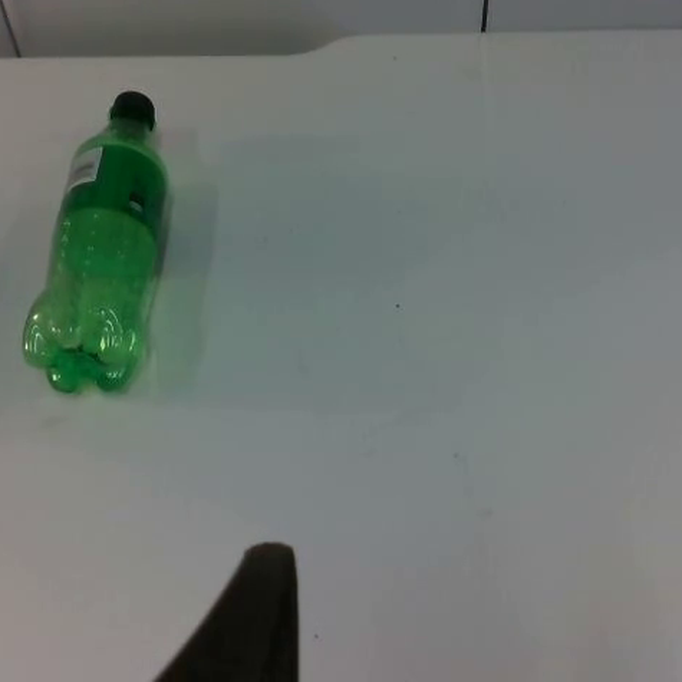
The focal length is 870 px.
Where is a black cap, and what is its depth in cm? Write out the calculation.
Location: (129, 106)
Edges: (114, 102), (154, 113)
Size in the image = sqrt((154 - 114)^2 + (113 - 102)^2) = 41 px
Actual size: about 2.7 cm
Depth = focal length * actual size / size in the image = 870 * 2.7 / 41 = 57.3 cm
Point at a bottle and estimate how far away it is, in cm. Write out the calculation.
Location: (85, 330)
Edges: (57, 229), (159, 259)
Size in the image = sqrt((159 - 57)^2 + (259 - 229)^2) = 106 px
Actual size: about 6.0 cm
Depth = focal length * actual size / size in the image = 870 * 6.0 / 106 = 49.2 cm
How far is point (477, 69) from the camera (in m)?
0.69
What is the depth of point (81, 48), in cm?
74.6
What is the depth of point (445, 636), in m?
0.40
